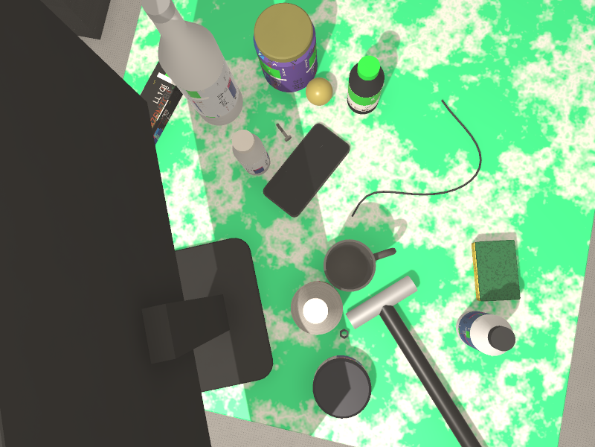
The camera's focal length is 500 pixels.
Query: which of the point at (575, 210) and the point at (317, 439) does the camera see from farther away
Answer in a sentence.
Result: The farther one is the point at (317, 439).
Query: Judge whether the mug located at (352, 264) lies more than 0.37 m away from the camera.
Result: Yes
Query: Calculate the distance from the mug located at (352, 264) to the sponge located at (495, 270). Roughly is fine. Tell me briefly.
Result: Best guess: 0.21 m.
